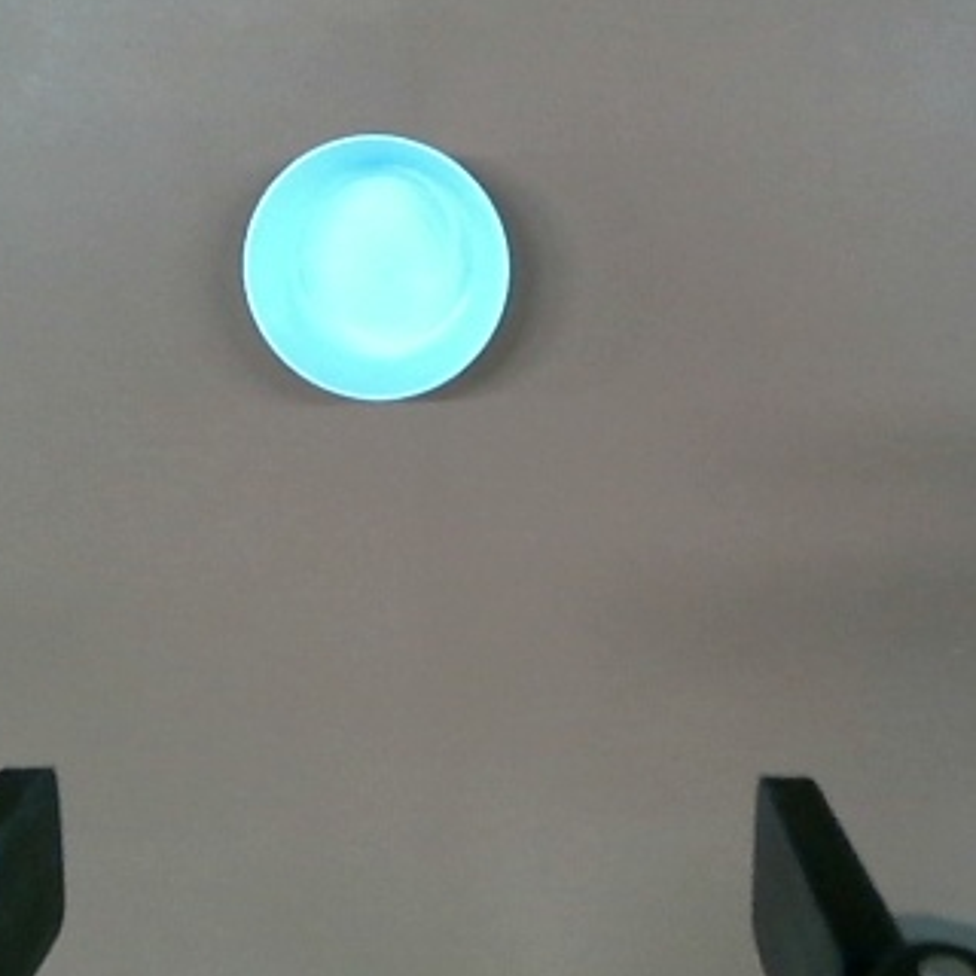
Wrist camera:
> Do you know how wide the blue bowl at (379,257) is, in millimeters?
About 122 mm
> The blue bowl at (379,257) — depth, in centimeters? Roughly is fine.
About 57 cm
